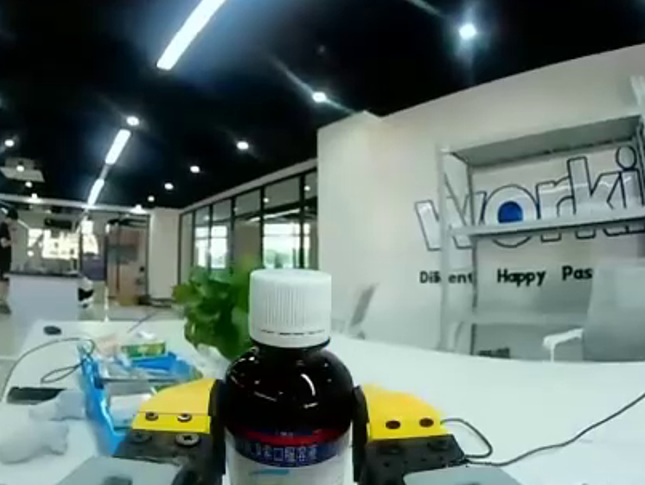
Of the surface at column 381, row 335 and the surface at column 138, row 221, the one in front from the camera's view is the surface at column 381, row 335.
From where the picture was taken, the medicine bottle at column 288, row 399 is about 0.09 metres away.
The surface at column 237, row 149 appears at a camera distance of 4.63 metres.
